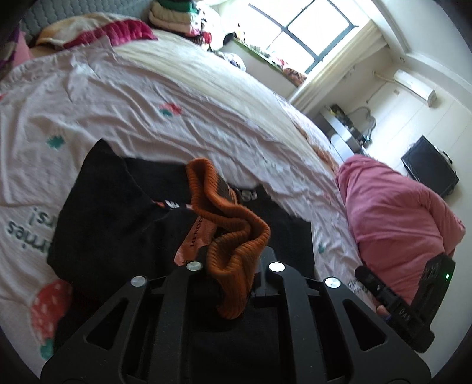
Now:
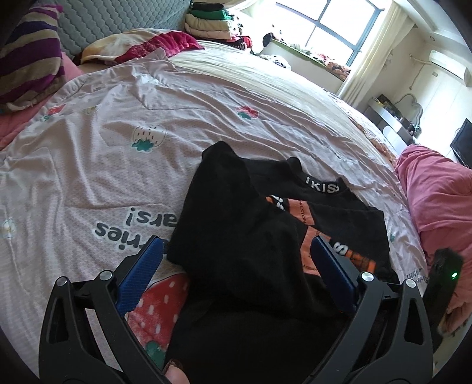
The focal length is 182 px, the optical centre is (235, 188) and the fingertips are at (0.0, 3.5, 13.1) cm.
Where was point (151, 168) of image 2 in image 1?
[57, 167]
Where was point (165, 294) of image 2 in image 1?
[54, 296]
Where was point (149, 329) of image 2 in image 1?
[44, 326]
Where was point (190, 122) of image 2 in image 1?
[104, 118]
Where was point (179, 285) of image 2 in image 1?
[64, 289]
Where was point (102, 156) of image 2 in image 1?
[21, 153]
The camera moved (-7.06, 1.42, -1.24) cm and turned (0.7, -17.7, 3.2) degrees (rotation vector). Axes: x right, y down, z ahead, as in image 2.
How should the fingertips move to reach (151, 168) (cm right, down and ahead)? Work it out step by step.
Match in image 1: (57, 167)
Lens distortion: too large to triangulate
Depth by eye ≈ 24.1 cm
Right of the camera ≈ -12.0 cm
Down from the camera ≈ -2.9 cm
From the fingertips = (right, down, depth) - fingertips = (-12.0, -2.9, 24.1) - (0.0, 3.5, 13.1) = (-12.0, -6.4, 11.0) cm
Between the fingers? no
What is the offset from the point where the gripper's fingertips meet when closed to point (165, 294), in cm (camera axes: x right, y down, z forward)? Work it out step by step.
Match in image 1: (54, 296)
Lens distortion: too large to triangulate
Depth by eye ≈ 13.9 cm
Right of the camera ≈ -6.5 cm
Down from the camera ≈ 9.8 cm
From the fingertips = (right, down, depth) - fingertips = (-6.5, 9.8, 13.9) - (0.0, 3.5, 13.1) = (-6.5, 6.3, 0.8) cm
Between the fingers? no
